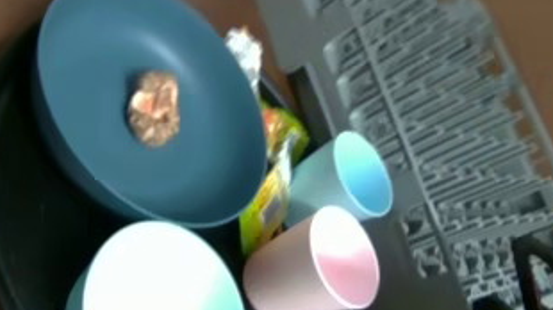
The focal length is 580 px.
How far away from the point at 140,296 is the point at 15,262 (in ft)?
0.283

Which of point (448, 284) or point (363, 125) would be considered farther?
point (363, 125)

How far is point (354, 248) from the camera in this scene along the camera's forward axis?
0.444 metres

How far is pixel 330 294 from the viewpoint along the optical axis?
39.4 cm

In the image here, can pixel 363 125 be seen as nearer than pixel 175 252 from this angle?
No

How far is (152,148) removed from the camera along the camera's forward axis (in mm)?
440

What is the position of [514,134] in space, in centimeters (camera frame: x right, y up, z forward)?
(36.5, 3.2, 94.2)

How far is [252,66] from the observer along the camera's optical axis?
51.3 centimetres

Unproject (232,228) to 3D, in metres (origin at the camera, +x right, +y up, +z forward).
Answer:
(-0.037, -0.061, 0.474)

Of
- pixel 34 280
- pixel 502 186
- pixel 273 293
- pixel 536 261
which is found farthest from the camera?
pixel 502 186

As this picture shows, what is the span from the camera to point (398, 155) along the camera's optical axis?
0.558m

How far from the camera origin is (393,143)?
0.564m

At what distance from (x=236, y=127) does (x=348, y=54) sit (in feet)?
0.565

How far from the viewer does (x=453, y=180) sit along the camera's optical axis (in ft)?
2.207

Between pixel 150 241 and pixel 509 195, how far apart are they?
62.2 cm

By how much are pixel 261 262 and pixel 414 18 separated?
0.502 metres

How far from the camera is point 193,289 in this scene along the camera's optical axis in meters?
0.389

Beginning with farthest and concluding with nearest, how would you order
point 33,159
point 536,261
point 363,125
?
1. point 536,261
2. point 363,125
3. point 33,159

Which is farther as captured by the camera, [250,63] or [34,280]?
[250,63]

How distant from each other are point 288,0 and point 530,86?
21.84 inches

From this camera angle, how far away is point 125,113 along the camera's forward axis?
43.5 centimetres

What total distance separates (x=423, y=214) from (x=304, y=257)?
182 mm

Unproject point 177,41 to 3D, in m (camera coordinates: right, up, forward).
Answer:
(-0.084, 0.095, 0.480)
